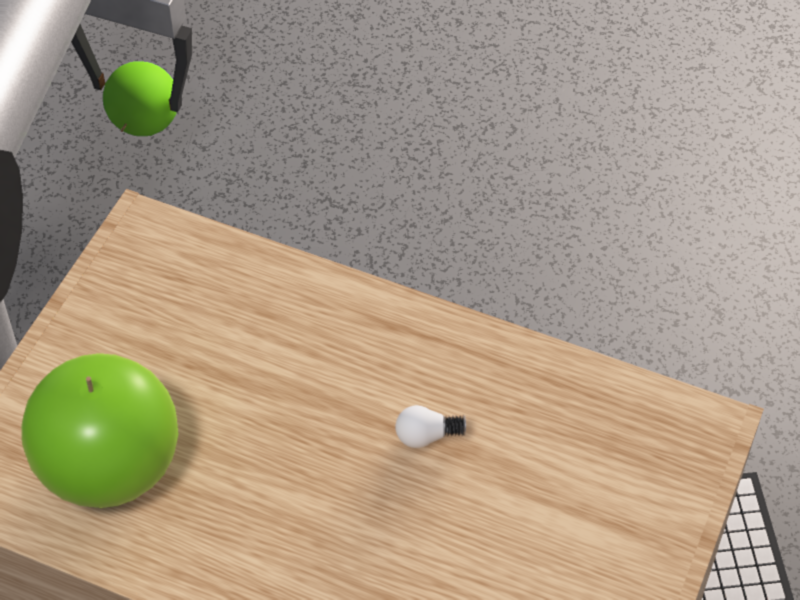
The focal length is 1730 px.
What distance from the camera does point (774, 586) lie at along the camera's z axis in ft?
5.276

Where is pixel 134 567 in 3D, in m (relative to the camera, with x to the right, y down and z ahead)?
(-0.134, 0.135, 0.875)

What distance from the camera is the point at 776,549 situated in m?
1.635

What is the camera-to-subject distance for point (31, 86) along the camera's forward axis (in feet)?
4.137

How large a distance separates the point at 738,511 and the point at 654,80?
591 millimetres

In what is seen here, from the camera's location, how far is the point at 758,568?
5.324 ft

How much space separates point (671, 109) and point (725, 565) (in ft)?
1.976

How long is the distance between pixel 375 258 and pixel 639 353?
300 millimetres

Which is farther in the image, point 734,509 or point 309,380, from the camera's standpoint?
point 734,509

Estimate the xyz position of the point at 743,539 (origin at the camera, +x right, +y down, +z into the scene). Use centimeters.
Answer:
(32.5, 22.7, 163.8)

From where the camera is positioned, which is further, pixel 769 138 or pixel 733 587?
pixel 769 138

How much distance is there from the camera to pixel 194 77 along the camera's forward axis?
6.625 feet

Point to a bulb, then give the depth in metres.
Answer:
(426, 426), 0.905 metres

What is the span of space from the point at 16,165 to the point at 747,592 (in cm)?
80.9

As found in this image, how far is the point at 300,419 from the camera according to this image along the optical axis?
3.052 ft

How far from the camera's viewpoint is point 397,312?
97.5cm

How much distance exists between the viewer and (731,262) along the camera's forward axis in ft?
6.112

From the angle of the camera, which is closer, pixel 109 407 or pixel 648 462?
pixel 109 407
